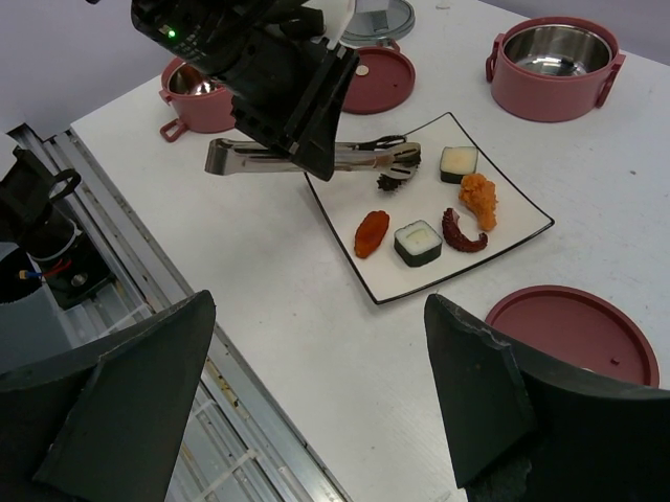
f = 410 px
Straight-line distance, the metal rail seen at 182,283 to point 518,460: 47 cm.
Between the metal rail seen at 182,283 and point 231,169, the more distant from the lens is the metal rail seen at 182,283.
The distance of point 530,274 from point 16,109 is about 83 cm.
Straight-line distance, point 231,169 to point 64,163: 49 cm.
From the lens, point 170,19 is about 23 cm away.
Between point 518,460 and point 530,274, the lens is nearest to point 518,460.
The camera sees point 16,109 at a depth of 69 cm.
